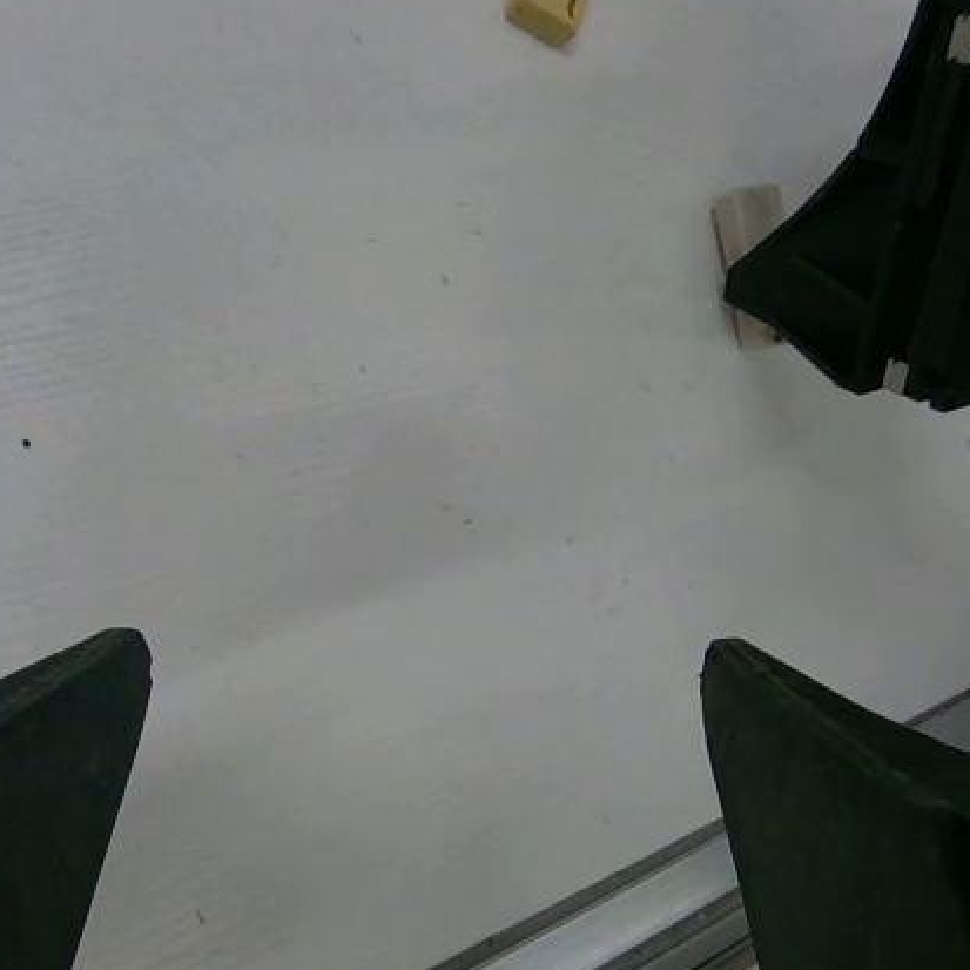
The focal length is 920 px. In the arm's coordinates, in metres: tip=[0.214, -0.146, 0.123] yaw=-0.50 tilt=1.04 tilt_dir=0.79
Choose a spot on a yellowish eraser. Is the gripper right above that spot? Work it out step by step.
Yellowish eraser: at (553, 10)
Spot straight below the gripper: (258, 644)
Offset right in the image ≈ 0.083 m
Offset up in the image ≈ 0.197 m
Image right, in the arm's axes = (cos(yaw), sin(yaw)) = (cos(-0.50), sin(-0.50)) = (0.878, -0.479)
Image up, in the arm's axes = (-sin(yaw), cos(yaw)) = (0.479, 0.878)
Move = offset right × image right + offset up × image up = 0.083 × (0.878, -0.479) + 0.197 × (0.479, 0.878) = (0.167, 0.133) m
New position = tip + move = (0.214, -0.146) + (0.167, 0.133) = (0.381, -0.013) m
Distance to move = √(0.167² + 0.133²) = 0.213 m
Lined up (within 0.02 m)? 0.213 ≥ 0.02, so no
